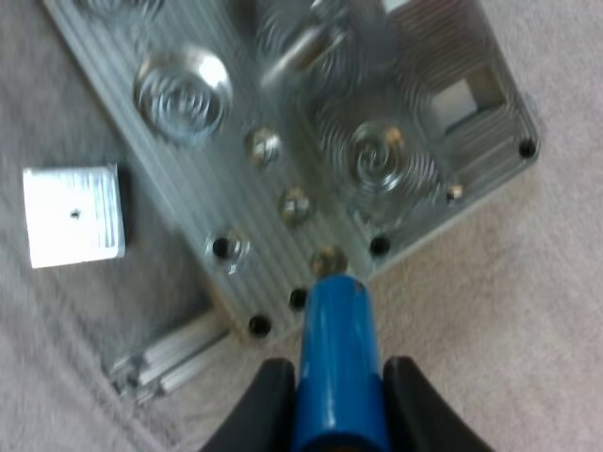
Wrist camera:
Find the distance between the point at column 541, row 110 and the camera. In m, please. Approximately 0.366 meters.
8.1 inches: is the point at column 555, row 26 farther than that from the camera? Yes.
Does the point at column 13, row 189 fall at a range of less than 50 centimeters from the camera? Yes.
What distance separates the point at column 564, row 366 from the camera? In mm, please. Approximately 377 millimeters.
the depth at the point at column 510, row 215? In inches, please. Approximately 14.2 inches.
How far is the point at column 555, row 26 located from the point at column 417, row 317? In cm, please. Approximately 20.5 centimeters.
